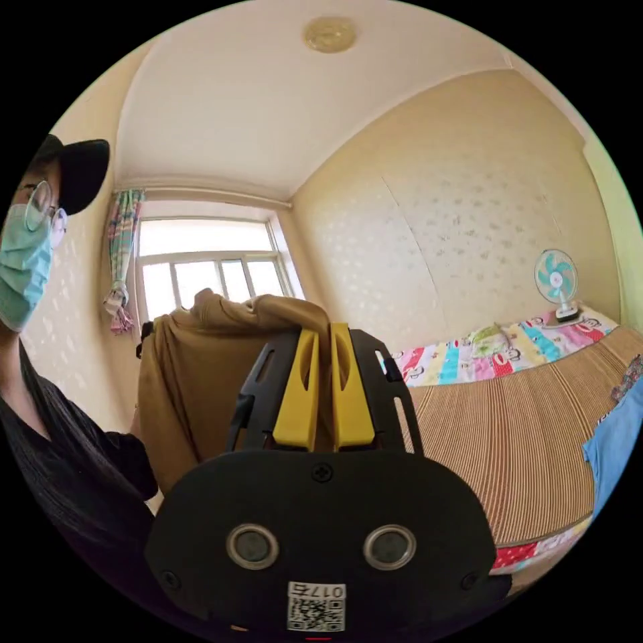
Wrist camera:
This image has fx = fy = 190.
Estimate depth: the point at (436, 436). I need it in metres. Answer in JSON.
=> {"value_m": 0.574}
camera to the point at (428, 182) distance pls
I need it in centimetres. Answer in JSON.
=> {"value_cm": 121.0}
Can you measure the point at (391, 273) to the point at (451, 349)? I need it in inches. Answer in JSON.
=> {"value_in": 35.9}
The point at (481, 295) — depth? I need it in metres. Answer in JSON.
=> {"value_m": 1.218}
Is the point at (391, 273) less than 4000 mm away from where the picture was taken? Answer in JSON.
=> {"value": true}
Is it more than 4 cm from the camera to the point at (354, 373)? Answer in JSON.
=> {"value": true}
